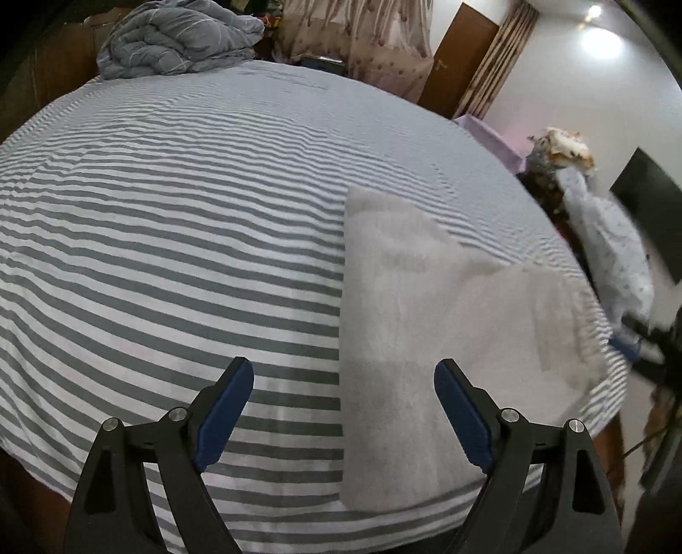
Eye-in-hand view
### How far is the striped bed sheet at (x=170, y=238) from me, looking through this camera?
17.7 centimetres

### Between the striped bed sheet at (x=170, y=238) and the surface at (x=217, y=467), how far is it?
17.0 centimetres

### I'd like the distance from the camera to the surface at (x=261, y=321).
17.1 centimetres

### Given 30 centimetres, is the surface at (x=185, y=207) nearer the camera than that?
yes

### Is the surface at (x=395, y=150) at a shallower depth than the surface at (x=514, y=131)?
yes

